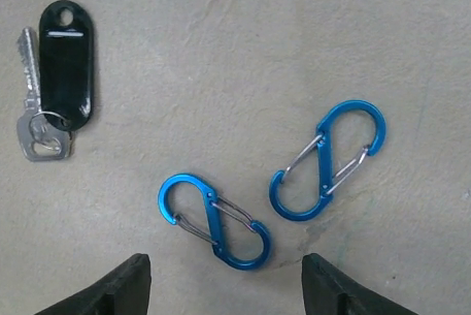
[request] Sweeping the blue clip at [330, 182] away from the black tag at [67, 25] means moving it which way in the image, right or left?
[reply] right
[request] Explaining to a person looking back at the camera: is the black tag at [67, 25] on their right or left relative to the blue clip?
[reply] right
